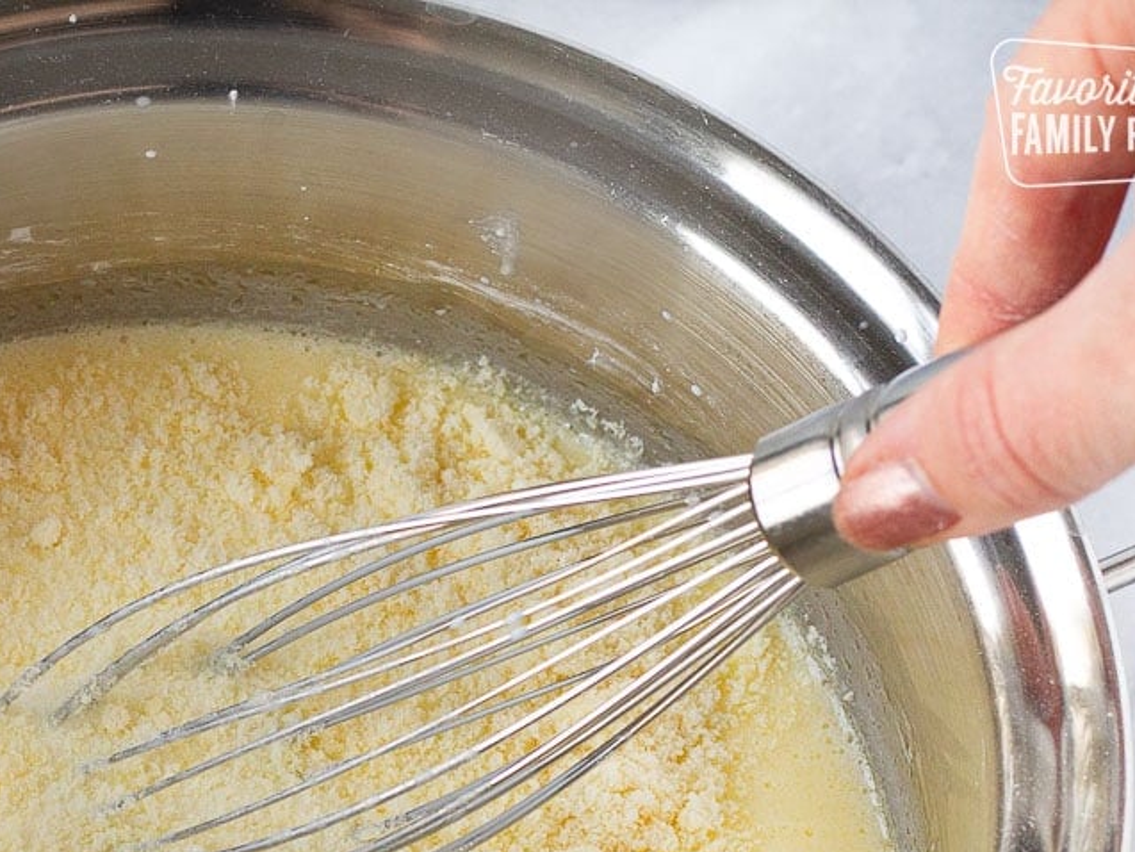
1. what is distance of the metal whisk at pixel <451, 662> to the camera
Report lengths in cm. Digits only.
40.7
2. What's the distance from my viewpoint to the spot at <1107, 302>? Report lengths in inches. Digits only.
12.6
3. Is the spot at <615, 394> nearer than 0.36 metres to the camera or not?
no
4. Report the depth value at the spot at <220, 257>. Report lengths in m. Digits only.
0.457
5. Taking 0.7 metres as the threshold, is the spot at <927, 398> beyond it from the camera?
no
